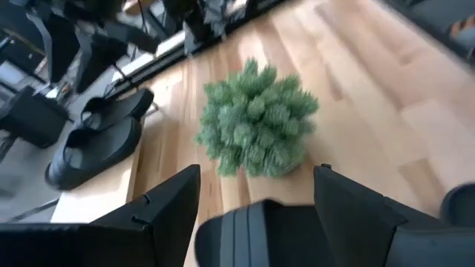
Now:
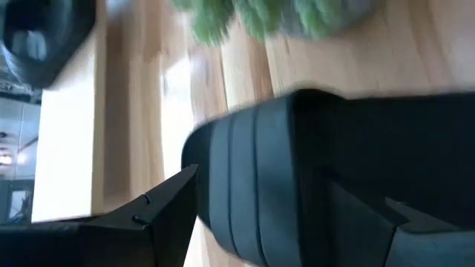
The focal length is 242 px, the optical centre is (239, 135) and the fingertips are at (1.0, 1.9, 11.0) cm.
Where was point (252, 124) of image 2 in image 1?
[246, 216]
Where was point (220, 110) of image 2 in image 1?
[218, 212]
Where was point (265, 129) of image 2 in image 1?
[253, 219]
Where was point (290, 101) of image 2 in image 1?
[263, 203]
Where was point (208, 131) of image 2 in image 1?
[222, 220]
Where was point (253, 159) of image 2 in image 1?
[248, 238]
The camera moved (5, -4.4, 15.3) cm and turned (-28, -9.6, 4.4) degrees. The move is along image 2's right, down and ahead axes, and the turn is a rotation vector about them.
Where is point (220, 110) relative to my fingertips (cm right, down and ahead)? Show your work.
In image 1: (218, 212)
Lens distortion: small
Without the rotation = (218, 212) rotated by (28, 9.6, -4.4) degrees = (261, 90)
Shift in x = 261 - 220 = 41 px
Pixels from centre = 261 - 239 = 22 px
Depth = (focal length × move right - pixels from centre × move ahead) / shift = (242 × 5 - 22 × 15.3) / 41 = (1210 - 336.6) / 41 = 873.4 / 41 = 21.3 cm
Right of the camera = (x - centre x) × depth / focal length = (220 - 239) × 21.3 / 242 = -1.7 cm
Down from the camera = (y - centre y) × depth / focal length = (110 - 135) × 21.3 / 242 = -2.2 cm
Offset = (right, down, depth) - fingertips = (-1.7, -2.2, 21.3) - (1.0, 1.9, 11.0) = (-2.7, -4.1, 10.3) cm
Is that point where the fingertips would close? no
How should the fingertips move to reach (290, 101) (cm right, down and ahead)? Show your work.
In image 1: (263, 203)
Lens distortion: small, but the point shifts too little to triangulate reliably
Depth ≈ 10.0 cm
Right of the camera = (x - centre x) × depth / focal length = (290 - 239) × 10.0 / 242 = 2.1 cm
Down from the camera = (y - centre y) × depth / focal length = (101 - 135) × 10.0 / 242 = -1.4 cm
Offset = (right, down, depth) - fingertips = (2.1, -1.4, 10.0) - (1.0, 1.9, 11.0) = (1.1, -3.3, -1.0) cm
Is that point where the fingertips would close? no
